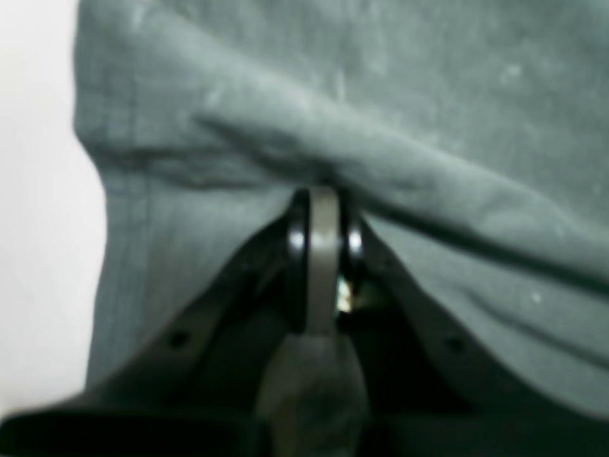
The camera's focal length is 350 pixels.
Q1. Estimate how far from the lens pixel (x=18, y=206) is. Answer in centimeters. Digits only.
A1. 13.1

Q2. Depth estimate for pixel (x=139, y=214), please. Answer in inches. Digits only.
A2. 5.1

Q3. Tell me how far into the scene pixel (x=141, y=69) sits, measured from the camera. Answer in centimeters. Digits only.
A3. 11.5

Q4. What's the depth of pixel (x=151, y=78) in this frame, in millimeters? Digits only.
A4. 115

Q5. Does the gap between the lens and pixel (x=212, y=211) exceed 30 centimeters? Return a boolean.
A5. false

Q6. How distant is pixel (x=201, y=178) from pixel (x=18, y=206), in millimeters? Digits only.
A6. 70

